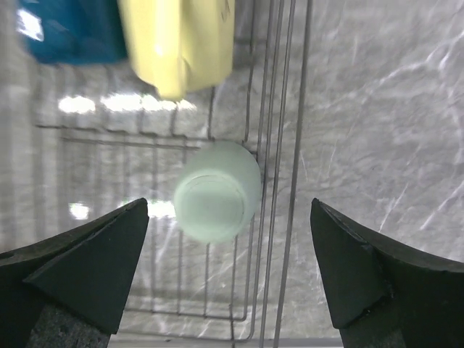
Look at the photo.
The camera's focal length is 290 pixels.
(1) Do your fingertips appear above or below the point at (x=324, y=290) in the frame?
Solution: above
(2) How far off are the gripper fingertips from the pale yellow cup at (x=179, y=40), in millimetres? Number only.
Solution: 99
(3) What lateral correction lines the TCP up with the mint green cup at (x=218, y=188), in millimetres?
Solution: left 8
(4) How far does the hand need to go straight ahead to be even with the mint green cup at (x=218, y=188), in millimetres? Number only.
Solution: 31
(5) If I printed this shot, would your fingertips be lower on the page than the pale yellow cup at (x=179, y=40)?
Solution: yes
